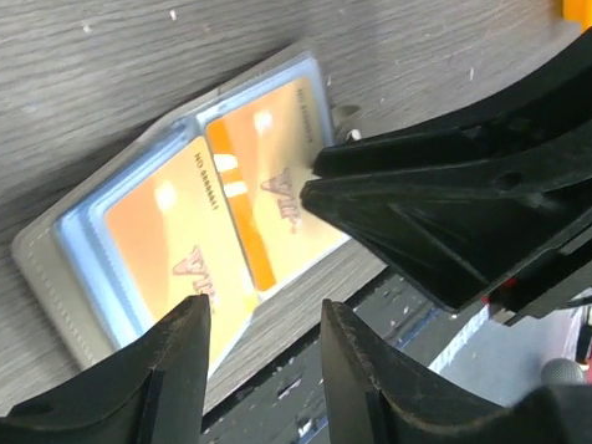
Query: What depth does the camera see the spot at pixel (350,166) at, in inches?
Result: roughly 9.2 in
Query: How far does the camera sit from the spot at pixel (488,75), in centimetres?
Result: roughly 40.0 cm
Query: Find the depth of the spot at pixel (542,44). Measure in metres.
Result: roughly 0.467 m
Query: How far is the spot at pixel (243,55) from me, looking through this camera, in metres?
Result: roughly 0.220 m
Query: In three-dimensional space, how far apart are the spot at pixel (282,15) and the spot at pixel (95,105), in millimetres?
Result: roughly 96 mm
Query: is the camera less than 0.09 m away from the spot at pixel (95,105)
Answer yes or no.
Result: no
